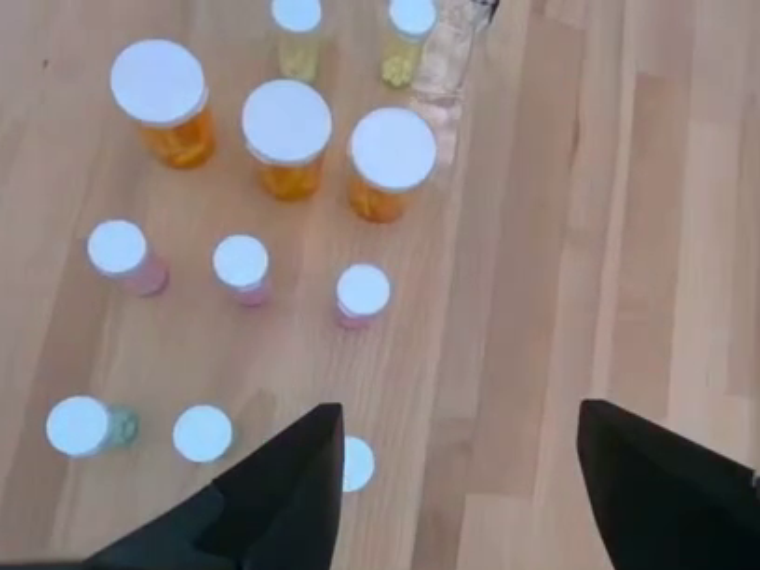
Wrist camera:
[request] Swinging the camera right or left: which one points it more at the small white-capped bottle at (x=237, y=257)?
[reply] left
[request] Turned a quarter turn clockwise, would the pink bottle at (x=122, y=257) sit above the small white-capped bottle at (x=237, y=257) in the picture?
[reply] yes
